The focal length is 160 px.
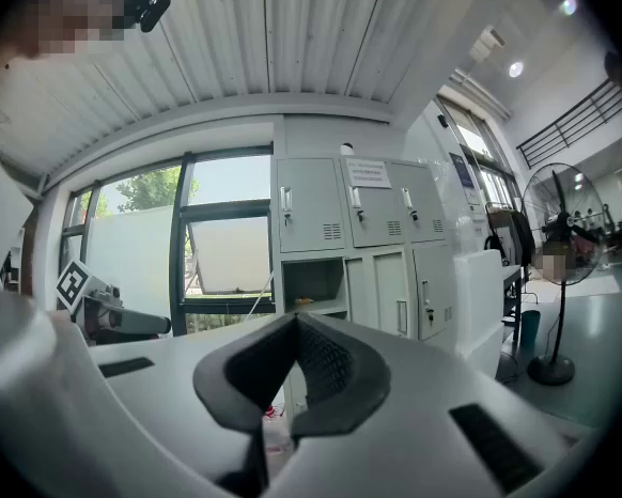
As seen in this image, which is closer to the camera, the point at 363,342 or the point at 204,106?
the point at 363,342

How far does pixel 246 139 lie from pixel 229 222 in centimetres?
85.2

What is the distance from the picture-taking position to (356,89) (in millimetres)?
1145

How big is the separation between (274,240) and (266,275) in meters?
0.886

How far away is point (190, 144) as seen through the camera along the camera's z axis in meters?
1.179

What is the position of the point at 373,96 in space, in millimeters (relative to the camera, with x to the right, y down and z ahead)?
(687, -1567, 1226)

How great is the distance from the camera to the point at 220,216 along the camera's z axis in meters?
1.310

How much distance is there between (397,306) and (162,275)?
181.5cm

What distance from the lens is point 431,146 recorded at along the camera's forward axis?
57.00 inches

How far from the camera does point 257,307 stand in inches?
47.04

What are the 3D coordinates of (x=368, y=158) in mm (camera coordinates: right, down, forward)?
(289, -441, 711)

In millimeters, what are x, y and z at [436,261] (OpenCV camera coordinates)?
(620, 69, 698)

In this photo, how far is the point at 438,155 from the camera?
4.753 ft

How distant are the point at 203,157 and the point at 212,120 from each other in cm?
42.7

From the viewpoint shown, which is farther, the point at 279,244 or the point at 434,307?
the point at 434,307

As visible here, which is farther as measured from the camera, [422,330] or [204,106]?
[204,106]

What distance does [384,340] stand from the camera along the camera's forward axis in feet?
0.244

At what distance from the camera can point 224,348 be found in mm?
66

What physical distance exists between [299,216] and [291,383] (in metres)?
0.665

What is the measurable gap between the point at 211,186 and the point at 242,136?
23.20 inches

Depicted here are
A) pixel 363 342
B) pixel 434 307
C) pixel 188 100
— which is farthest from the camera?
pixel 188 100

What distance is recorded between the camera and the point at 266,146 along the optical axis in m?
1.456

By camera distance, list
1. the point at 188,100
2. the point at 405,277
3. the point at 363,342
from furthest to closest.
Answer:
the point at 188,100 → the point at 405,277 → the point at 363,342
